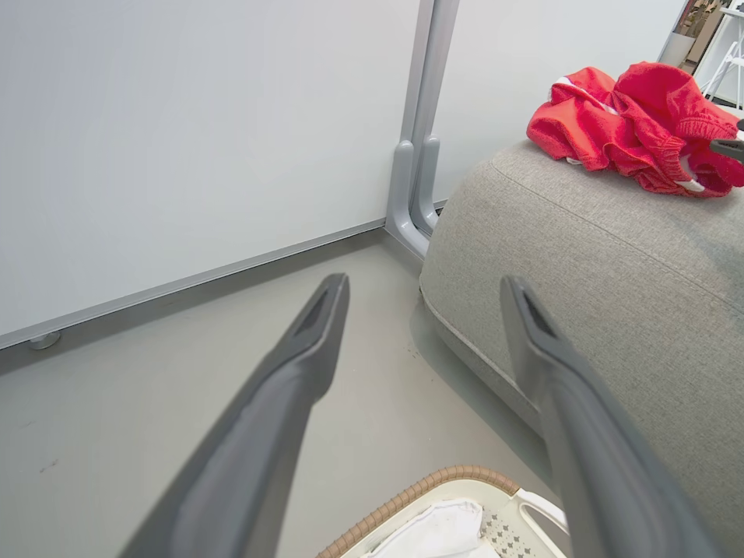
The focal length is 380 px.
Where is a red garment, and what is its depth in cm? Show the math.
Pixel: (636, 124)
Edge pixels: (636, 180), (675, 67)
Size in the image = √((675 - 636)² + (180 - 67)²) = 120 px
Physical size ≈ 11.9 cm
Depth = focal length × physical size / size in the image = 380 × 11.9 / 120 = 37.7 cm
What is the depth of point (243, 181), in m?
0.511
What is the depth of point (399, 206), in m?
0.716
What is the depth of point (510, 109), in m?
0.821
